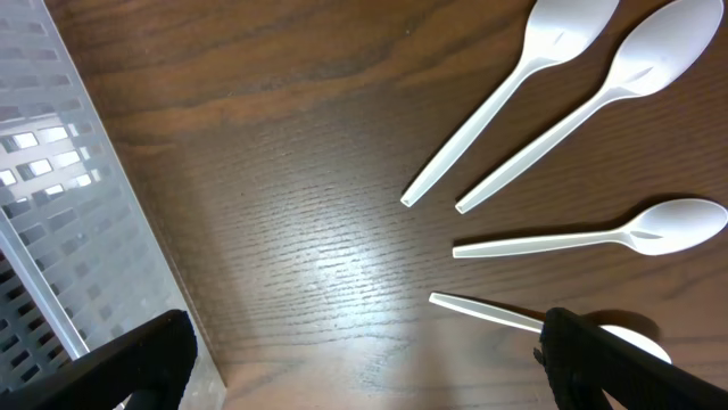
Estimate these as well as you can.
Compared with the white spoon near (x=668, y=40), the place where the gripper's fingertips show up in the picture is lower.
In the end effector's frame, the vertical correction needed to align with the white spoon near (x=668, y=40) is 6.9 centimetres up.
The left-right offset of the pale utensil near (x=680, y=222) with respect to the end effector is 19.6 centimetres to the right.
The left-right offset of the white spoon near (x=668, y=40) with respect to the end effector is 15.8 centimetres to the right.
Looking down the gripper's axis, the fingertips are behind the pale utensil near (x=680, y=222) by 12.9 centimetres.
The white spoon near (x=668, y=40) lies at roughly 18.9 centimetres from the camera.
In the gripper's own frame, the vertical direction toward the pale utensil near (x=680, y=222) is down.
